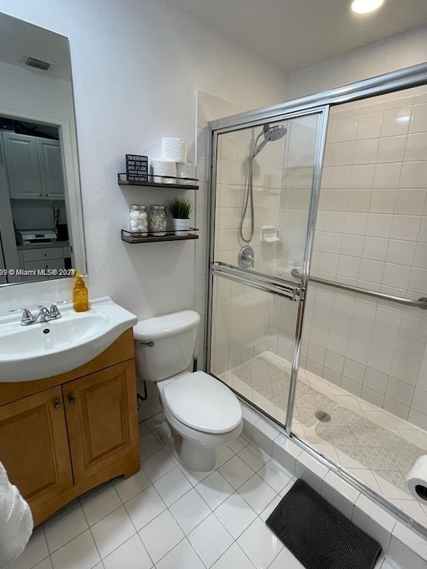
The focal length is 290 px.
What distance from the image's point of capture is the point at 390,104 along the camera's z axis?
1619 millimetres

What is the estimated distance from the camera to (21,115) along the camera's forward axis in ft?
3.86

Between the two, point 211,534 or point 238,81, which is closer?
point 211,534

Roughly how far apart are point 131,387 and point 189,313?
0.53 m

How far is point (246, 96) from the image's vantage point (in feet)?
5.92

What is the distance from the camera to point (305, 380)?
2261 mm

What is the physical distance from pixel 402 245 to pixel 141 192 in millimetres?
1581

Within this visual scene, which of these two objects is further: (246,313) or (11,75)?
(246,313)

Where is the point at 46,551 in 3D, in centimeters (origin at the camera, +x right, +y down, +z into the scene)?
(-67, 108, 125)

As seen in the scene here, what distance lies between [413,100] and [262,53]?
0.97m

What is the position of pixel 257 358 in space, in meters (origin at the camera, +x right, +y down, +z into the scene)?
(0.33, 0.54, 2.11)

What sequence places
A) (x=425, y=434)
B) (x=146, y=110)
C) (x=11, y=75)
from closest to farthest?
(x=11, y=75) < (x=146, y=110) < (x=425, y=434)

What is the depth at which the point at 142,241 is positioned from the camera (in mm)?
1449

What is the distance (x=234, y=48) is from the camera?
1667 mm

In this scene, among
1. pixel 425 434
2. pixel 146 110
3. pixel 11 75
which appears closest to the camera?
pixel 11 75

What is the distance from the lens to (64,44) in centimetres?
119

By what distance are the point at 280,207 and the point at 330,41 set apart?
0.99 m

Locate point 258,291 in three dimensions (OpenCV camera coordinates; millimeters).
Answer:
(295, 41, 1826)

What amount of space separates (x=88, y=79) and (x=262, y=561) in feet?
7.15

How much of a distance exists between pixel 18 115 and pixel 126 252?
0.72 metres

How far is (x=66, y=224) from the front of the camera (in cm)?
135

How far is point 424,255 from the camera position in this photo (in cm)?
161

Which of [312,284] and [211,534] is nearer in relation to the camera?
[211,534]
